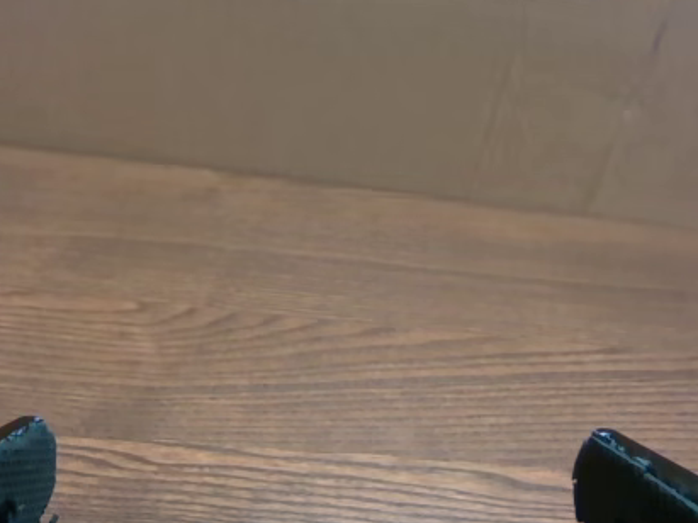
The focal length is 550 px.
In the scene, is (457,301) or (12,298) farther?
(457,301)

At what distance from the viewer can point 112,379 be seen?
32.3 centimetres

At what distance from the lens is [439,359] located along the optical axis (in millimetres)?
394

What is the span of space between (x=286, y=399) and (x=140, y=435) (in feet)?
0.282

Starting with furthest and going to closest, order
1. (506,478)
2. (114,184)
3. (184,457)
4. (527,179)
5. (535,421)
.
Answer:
(527,179) → (114,184) → (535,421) → (506,478) → (184,457)

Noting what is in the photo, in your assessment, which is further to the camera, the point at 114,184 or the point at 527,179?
the point at 527,179

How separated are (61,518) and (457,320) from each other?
0.982 ft

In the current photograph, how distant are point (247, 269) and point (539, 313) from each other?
0.804ft

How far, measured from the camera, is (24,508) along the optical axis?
8.4 cm

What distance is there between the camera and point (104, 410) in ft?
0.991

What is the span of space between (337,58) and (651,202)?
41.3 cm

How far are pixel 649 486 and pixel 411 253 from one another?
0.442 m

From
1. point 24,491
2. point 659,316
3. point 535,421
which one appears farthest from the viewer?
point 659,316

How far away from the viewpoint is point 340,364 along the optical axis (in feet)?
1.215

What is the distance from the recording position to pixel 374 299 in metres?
0.443

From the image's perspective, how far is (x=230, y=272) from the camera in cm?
44.2

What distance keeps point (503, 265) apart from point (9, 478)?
1.609ft

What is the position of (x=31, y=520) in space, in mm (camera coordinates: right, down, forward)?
(-52, 42, 87)

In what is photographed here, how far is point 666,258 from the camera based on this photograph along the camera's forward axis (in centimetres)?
60.6

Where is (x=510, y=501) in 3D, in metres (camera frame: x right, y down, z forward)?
(0.086, 0.129, 0.300)

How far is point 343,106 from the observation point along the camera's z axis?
0.581 meters

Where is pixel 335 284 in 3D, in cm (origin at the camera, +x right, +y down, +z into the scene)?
(-1.2, 1.9, 45.3)

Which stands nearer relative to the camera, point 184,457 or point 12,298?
point 184,457
